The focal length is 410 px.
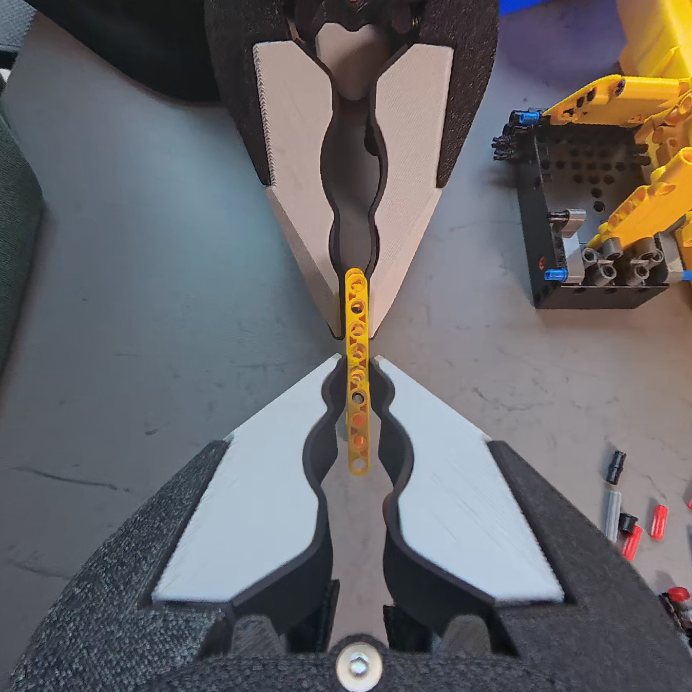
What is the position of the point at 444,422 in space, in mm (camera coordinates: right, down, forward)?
(25, 20, 99)

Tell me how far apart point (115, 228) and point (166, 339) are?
0.212ft

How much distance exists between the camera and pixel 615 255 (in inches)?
7.42

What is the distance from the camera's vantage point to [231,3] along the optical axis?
0.14 meters

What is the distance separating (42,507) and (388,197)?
18.8 cm

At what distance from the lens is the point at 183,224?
0.22 metres

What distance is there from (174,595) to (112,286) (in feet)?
0.60

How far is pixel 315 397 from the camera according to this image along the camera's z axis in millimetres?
110

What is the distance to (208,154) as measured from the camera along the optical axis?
240 mm

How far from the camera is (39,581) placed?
161 mm

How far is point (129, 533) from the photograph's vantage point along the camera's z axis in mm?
71

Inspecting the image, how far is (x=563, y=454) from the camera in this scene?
19.1 centimetres

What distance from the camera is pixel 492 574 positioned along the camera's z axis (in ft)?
0.20

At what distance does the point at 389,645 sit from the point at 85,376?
17.9 cm

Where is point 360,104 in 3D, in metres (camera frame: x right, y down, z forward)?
(0.010, -0.132, 0.254)

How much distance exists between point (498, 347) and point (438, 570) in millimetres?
164

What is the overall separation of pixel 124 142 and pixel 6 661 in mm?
243

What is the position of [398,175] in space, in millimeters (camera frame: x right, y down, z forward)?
(20, -59, 157)
